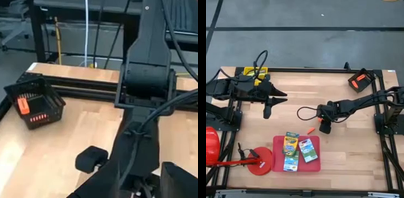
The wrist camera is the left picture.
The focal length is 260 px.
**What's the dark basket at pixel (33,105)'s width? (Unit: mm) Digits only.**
115

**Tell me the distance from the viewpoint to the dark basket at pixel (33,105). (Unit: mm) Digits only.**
709

